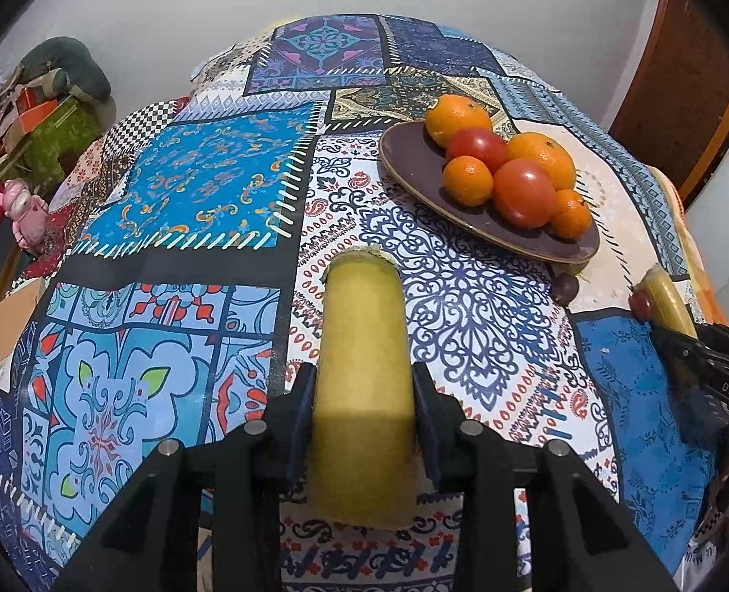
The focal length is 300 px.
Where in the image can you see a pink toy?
(25, 215)

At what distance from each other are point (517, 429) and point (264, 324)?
0.128 metres

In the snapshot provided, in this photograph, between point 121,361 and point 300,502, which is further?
point 121,361

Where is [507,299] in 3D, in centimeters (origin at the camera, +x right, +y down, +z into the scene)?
(8.0, 0.2, 15.4)

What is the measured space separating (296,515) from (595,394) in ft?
0.525

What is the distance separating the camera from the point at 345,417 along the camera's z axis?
91mm

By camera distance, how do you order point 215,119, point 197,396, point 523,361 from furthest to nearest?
point 215,119 → point 523,361 → point 197,396

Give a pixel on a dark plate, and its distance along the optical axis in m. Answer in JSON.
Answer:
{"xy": [413, 162], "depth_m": 0.211}

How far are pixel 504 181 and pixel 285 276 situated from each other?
0.149 meters

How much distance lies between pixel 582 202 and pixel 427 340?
0.517 feet

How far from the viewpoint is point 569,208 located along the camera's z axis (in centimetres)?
16.8

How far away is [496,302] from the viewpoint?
0.151 meters

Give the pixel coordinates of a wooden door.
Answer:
(680, 79)

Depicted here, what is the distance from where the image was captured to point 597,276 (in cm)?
17.6

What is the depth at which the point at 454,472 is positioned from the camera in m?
0.064

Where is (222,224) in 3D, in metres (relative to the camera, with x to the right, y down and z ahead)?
(-0.091, -0.046, 0.173)

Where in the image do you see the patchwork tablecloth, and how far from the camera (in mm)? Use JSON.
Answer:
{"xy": [194, 186], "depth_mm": 193}

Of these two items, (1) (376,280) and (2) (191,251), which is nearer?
(1) (376,280)

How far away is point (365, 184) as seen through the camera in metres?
0.199

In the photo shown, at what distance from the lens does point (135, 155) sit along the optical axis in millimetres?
511

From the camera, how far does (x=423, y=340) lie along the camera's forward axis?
5.44 inches
